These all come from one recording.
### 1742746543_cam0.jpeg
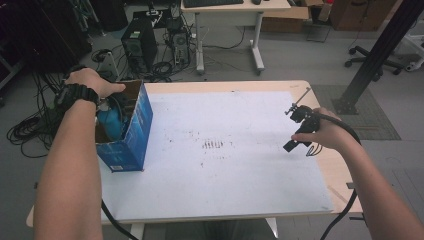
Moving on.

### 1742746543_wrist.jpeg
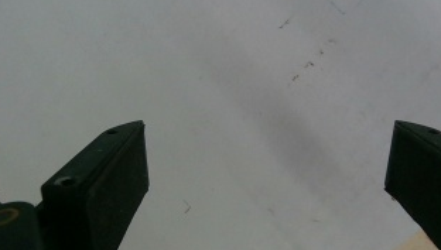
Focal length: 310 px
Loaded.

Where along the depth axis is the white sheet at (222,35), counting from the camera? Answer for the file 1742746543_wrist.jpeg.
18.4 cm

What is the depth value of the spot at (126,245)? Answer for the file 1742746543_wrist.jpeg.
21.3 cm

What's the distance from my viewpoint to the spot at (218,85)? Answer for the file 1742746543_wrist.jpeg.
18.8 cm

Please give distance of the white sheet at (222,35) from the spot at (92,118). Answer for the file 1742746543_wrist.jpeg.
10.1 cm

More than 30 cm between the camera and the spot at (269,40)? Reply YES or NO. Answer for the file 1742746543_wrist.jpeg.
NO

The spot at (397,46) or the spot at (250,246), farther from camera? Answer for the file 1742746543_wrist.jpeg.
the spot at (250,246)

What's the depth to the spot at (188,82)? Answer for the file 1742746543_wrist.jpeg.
19.2 cm

